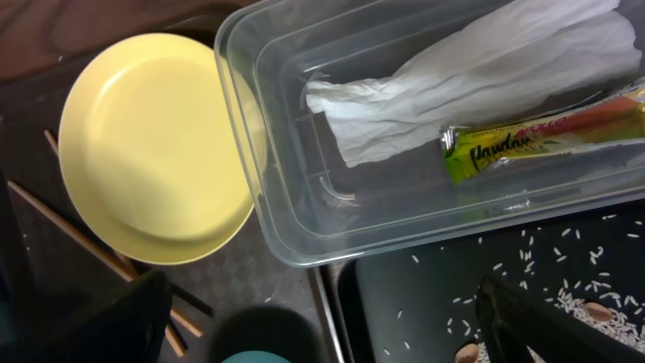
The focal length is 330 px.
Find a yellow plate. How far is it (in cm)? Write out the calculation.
Pixel: (151, 165)
Opposite edges: (119, 42), (177, 262)
Span in pixels = sqrt((177 - 119)^2 + (262 - 42)^2) = 228 px
Physical span ≈ 18.5 cm
Depth = focal length * physical span / span in pixels = 330 * 18.5 / 228 = 26.8 cm
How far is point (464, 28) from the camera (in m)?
0.218
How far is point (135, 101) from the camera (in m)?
0.280
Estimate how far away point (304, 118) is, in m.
0.254
